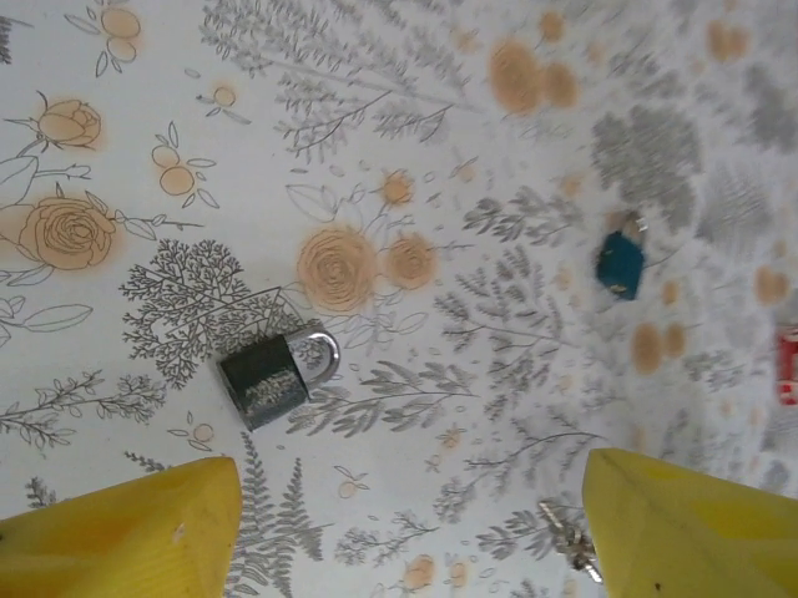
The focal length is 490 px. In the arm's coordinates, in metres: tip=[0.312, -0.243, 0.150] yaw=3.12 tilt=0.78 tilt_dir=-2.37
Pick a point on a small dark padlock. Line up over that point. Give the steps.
Small dark padlock: pixel (277, 371)
Spot straight below the gripper: (240, 408)
Gap right in the picture ≈ 0.015 m
Gap up in the picture ≈ 0.013 m
Picture right, in the arm's axes = (cos(yaw), sin(yaw)) = (cos(3.12), sin(3.12)) = (-1.000, 0.022)
Picture up, in the arm's axes = (-sin(yaw), cos(yaw)) = (-0.022, -1.000)
Move = gap right * picture right + gap up * picture up = 0.015 * (-1.000, 0.022) + 0.013 * (-0.022, -1.000) = (-0.015, -0.013) m
New position = tip + move = (0.312, -0.243) + (-0.015, -0.013) = (0.297, -0.256) m
Length of the move = sqrt((-0.015)^2 + (-0.013)^2) = 0.01985 m
Lined up before moving (within 0.02 m)? 0.01985 < 0.02, so yes
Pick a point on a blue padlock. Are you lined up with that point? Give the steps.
Blue padlock: pixel (620, 262)
Spot straight below the gripper: (240, 408)
Gap right in the picture ≈ 0.254 m
Gap up in the picture ≈ 0.076 m
Picture right, in the arm's axes = (cos(yaw), sin(yaw)) = (cos(3.12), sin(3.12)) = (-1.000, 0.022)
Picture up, in the arm's axes = (-sin(yaw), cos(yaw)) = (-0.022, -1.000)
Move = gap right * picture right + gap up * picture up = 0.254 * (-1.000, 0.022) + 0.076 * (-0.022, -1.000) = (-0.256, -0.070) m
New position = tip + move = (0.312, -0.243) + (-0.256, -0.070) = (0.056, -0.313) m
Length of the move = sqrt((-0.256)^2 + (-0.070)^2) = 0.265 m
Lined up (within 0.02 m)? 0.265 >= 0.02, so no
